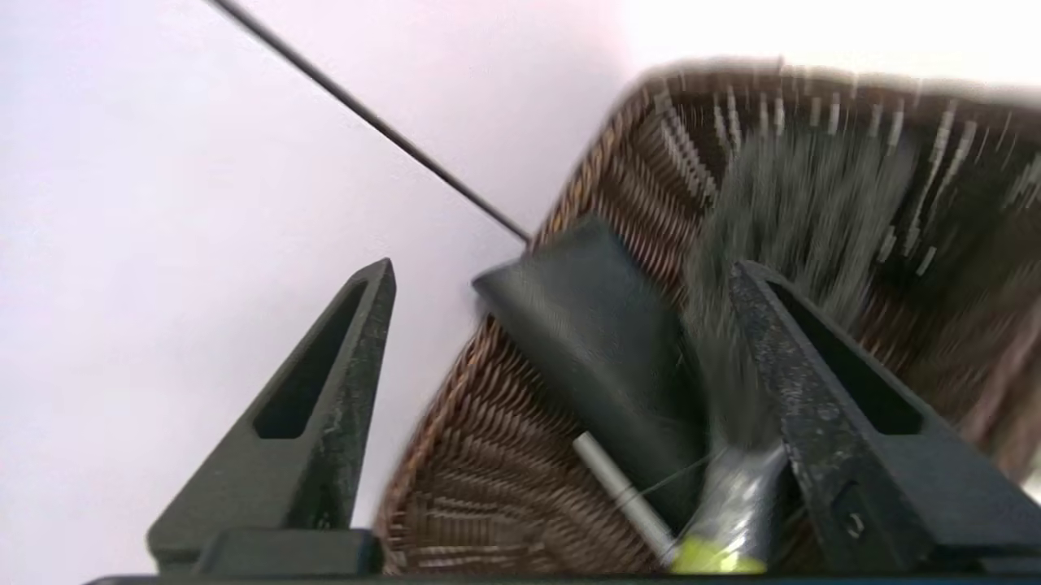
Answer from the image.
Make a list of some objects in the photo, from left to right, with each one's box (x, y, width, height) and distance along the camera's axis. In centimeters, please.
- brown wicker basket: [377, 67, 664, 507], 29.7 cm
- black leather case: [473, 218, 235, 315], 23.1 cm

